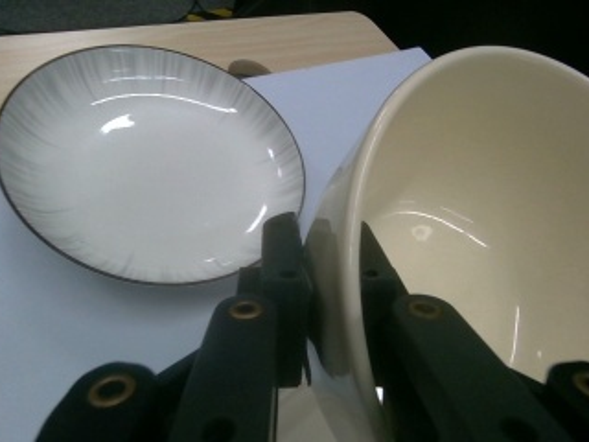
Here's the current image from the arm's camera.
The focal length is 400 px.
From the viewpoint of this photo, the cream glazed bowl located at x=519, y=240 is 13 centimetres away.
Measured from the camera, the white dark-rimmed plate located at x=146, y=161 is 26 centimetres away.
In camera coordinates, the surface at x=37, y=293 has a depth of 20 centimetres.
The white dark-rimmed plate located at x=146, y=161 lies at a distance from the cream glazed bowl located at x=519, y=240 of about 22 centimetres.
Relative to the surface at x=389, y=174, the surface at x=127, y=126 is further back by 14 centimetres.
